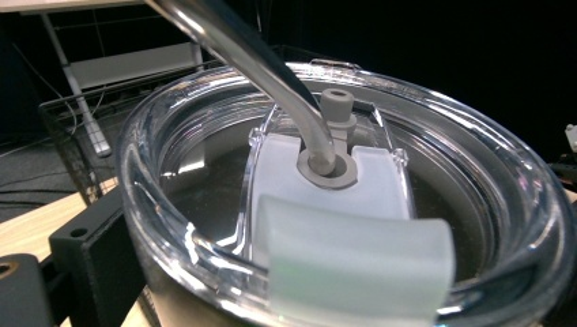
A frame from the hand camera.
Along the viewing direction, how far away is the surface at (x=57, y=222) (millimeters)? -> About 393 millimeters.
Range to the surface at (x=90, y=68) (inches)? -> About 67.9 inches.
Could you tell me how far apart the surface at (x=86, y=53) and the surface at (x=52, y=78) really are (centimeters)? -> About 23.2 centimeters.
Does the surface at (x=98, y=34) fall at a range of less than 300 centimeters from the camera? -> Yes.
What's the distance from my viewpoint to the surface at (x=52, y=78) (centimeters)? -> About 166.9 centimeters.
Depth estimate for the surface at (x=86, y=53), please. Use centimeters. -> About 169.9 centimeters.
